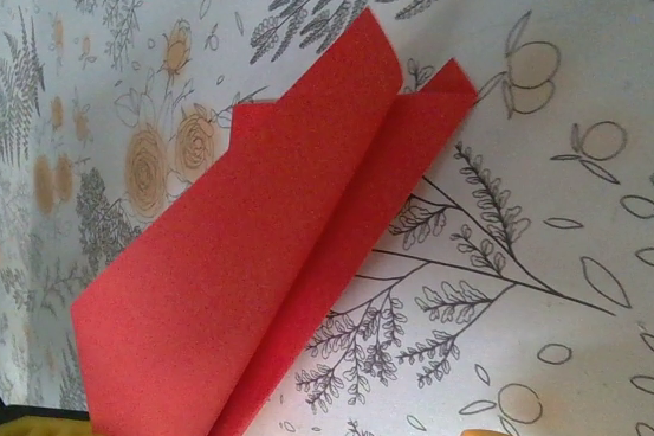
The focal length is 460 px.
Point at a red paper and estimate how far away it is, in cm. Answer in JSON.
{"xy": [193, 326], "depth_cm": 12.2}
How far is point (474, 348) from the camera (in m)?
0.106
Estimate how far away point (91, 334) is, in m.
0.125
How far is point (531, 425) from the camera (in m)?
0.098
